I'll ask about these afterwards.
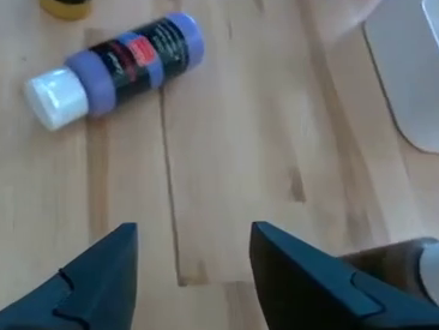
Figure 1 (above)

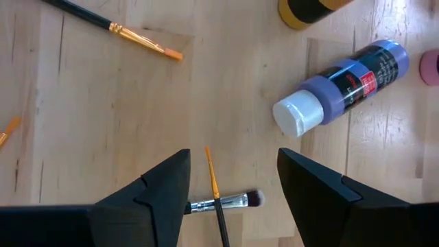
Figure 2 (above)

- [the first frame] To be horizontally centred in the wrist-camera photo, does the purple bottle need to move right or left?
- Right.
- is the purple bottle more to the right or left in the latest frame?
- Right.
